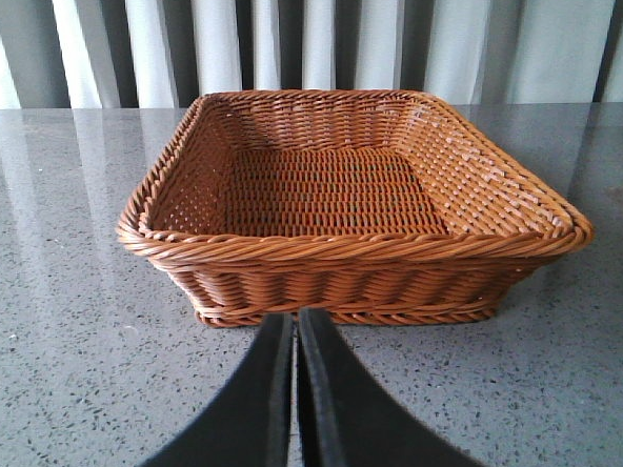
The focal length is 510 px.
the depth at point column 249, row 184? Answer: 18in
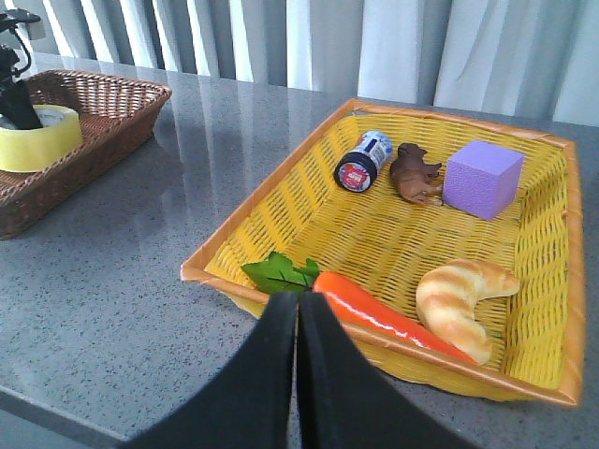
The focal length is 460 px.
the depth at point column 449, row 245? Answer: 19in
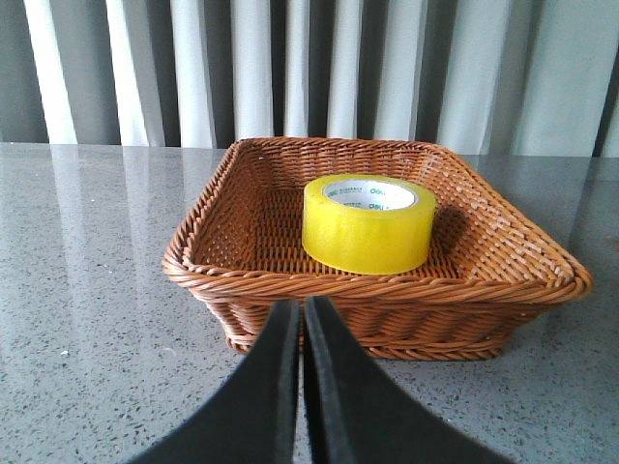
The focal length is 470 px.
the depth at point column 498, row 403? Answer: 11in
